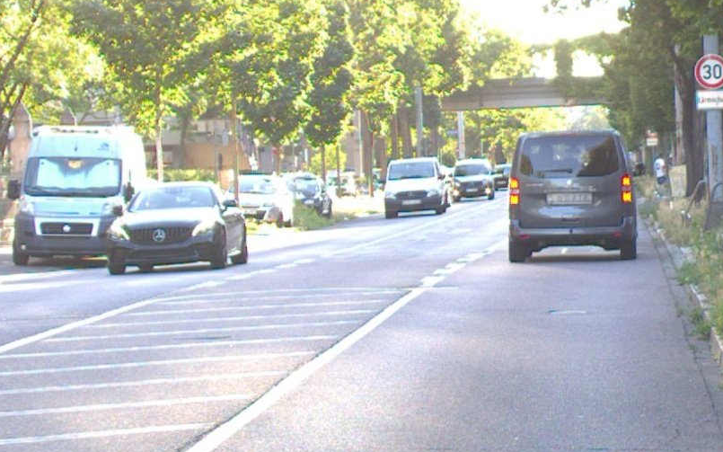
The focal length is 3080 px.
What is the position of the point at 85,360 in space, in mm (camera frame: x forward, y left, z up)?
(23930, 2135, -1034)

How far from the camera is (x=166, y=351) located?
24.9 metres

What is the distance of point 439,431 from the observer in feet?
57.4

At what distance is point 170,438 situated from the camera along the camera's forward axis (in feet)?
55.9

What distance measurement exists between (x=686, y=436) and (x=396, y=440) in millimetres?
1638

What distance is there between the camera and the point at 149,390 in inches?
816

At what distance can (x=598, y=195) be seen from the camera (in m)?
43.5

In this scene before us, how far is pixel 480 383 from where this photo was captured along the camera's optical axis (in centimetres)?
2099

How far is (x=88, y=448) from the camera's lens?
649 inches

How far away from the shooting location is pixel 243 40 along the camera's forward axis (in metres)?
69.0

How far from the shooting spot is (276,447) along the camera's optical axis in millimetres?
16483

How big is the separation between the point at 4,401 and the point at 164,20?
4941 centimetres

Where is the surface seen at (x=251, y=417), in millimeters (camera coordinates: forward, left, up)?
(18411, 657, -1136)

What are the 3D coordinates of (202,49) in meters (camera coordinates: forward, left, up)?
(68.69, 3.55, 3.90)
